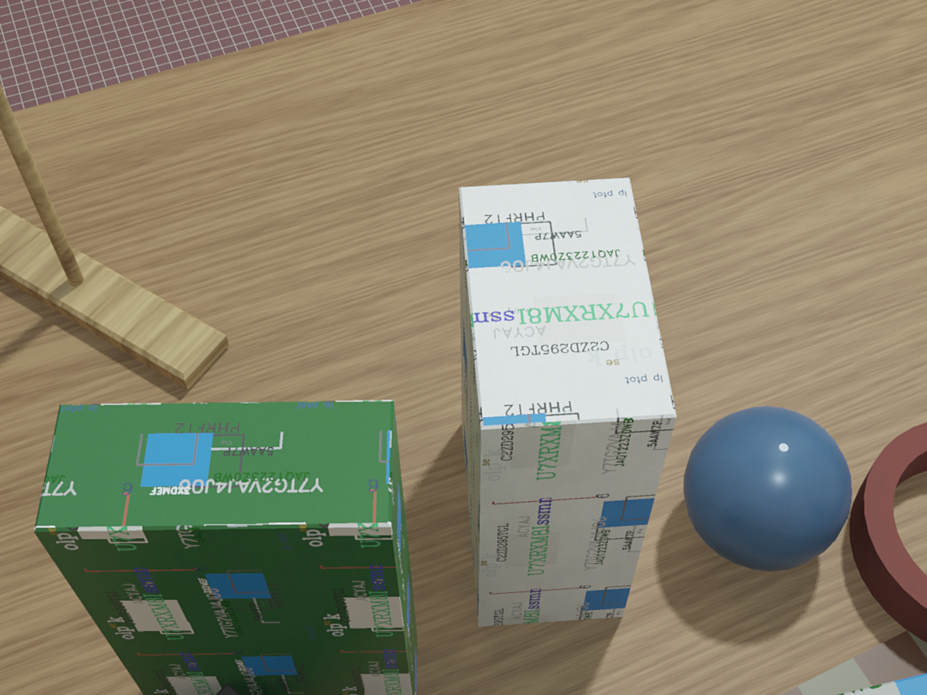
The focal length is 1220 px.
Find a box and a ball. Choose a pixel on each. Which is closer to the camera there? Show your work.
Box: at (558, 397), depth ≈ 37.3 cm
Ball: at (767, 488), depth ≈ 46.5 cm
Depths: 37.3 < 46.5
Closer: box
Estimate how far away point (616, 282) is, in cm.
39.8
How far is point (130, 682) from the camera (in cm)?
48.8
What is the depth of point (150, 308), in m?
0.577
